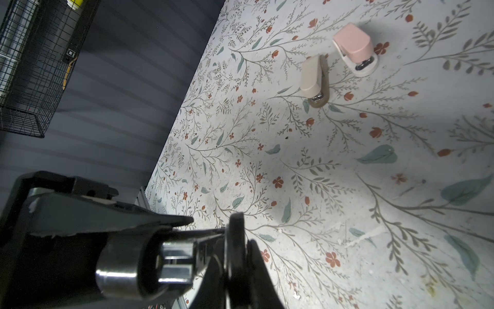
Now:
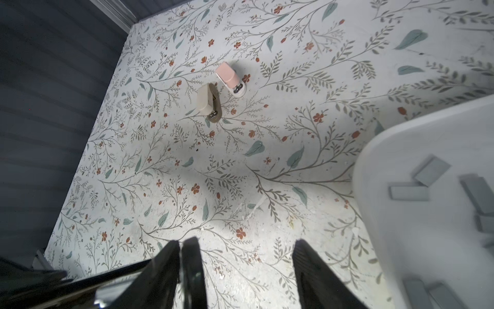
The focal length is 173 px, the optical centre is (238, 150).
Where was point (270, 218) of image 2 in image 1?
[387, 262]
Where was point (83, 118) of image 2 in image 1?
[179, 84]
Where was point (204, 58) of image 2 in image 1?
[314, 21]
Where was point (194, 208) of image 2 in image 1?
[273, 203]
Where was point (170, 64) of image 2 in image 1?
[267, 31]
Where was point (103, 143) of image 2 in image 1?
[192, 111]
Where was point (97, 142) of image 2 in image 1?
[188, 109]
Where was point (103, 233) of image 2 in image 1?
[185, 193]
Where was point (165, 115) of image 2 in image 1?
[254, 91]
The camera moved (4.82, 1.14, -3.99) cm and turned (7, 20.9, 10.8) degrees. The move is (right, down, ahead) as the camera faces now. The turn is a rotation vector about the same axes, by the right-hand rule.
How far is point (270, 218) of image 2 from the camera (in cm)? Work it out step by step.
In image 1: (387, 262)
Lens distortion: small, but non-square pixels can throw off triangulation
Depth by eye ≈ 22.7 cm
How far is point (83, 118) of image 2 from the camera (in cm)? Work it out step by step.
In image 1: (179, 84)
Lens distortion: small
Without the rotation = (179, 84) rotated by (-7, -20.9, -10.8) degrees = (86, 116)
Parallax in x = 86 − 83 = 3 px, too small to triangulate
Depth by eye ≈ 55.2 cm
